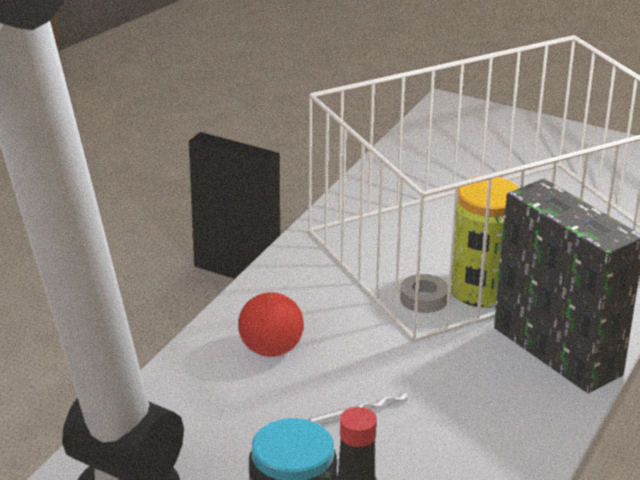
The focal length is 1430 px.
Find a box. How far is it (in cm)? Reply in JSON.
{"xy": [567, 283], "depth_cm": 163.1}
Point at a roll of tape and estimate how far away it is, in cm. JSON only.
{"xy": [424, 300], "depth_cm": 179.1}
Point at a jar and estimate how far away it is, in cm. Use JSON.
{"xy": [474, 241], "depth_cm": 175.6}
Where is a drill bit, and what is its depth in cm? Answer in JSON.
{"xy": [378, 403], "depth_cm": 163.3}
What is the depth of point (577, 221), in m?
1.616
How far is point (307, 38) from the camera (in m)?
4.412
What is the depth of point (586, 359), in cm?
164.6
